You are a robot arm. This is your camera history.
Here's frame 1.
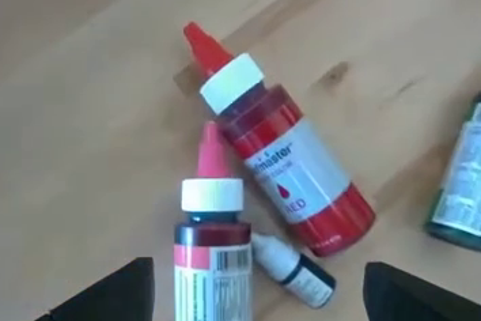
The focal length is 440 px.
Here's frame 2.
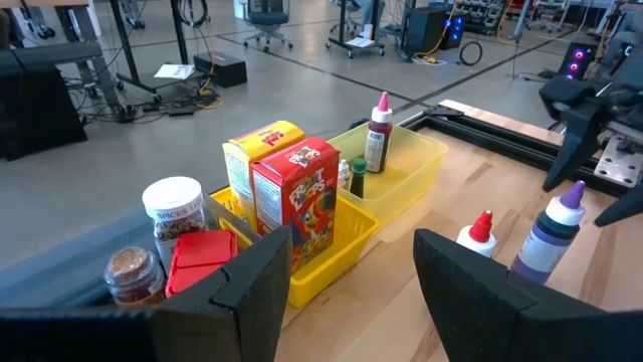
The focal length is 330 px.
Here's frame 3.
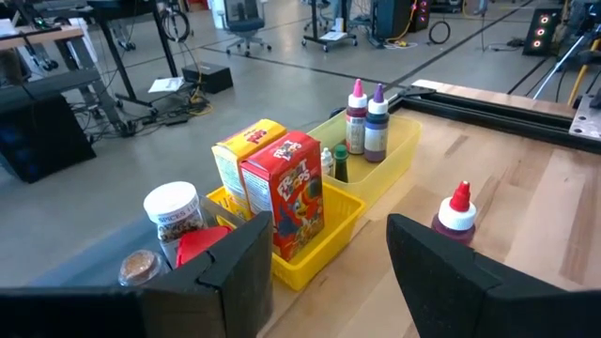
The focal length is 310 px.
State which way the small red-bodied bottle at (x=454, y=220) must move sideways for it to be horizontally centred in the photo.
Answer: left
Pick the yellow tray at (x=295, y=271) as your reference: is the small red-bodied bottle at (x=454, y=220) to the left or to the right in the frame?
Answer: right
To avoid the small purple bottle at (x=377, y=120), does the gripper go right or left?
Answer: left
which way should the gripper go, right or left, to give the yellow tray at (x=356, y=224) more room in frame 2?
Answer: left
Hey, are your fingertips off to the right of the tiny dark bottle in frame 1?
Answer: No.
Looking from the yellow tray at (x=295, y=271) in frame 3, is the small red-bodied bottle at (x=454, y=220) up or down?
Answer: up
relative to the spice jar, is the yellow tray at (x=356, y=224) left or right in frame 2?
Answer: right
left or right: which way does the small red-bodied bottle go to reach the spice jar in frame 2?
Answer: left
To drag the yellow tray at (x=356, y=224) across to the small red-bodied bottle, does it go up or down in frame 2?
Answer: up
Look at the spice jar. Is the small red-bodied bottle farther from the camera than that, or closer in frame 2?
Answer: farther
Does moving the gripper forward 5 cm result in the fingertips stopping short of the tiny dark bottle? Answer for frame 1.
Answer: Yes.
